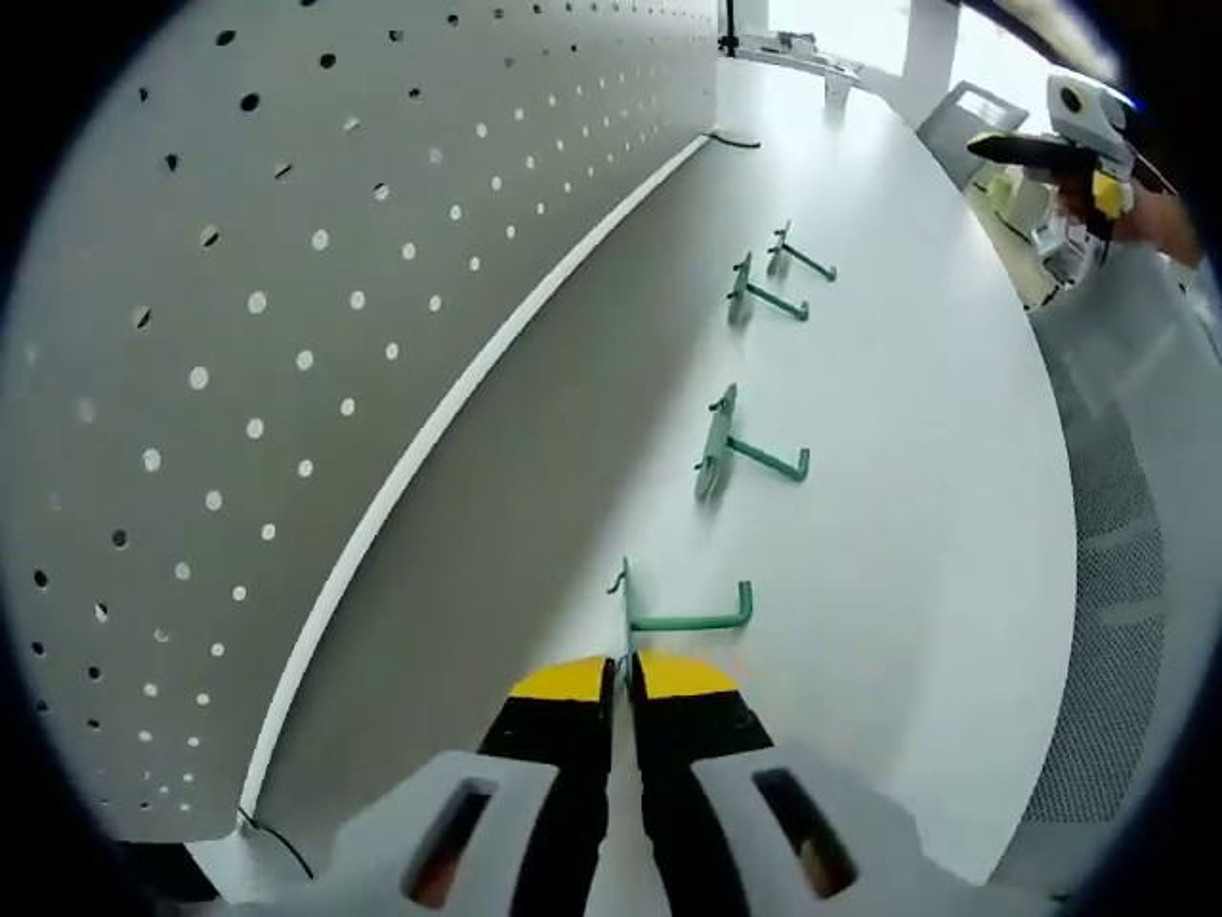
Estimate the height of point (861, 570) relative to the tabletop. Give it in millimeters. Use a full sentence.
Point (861, 570) is 0 millimeters above the tabletop.
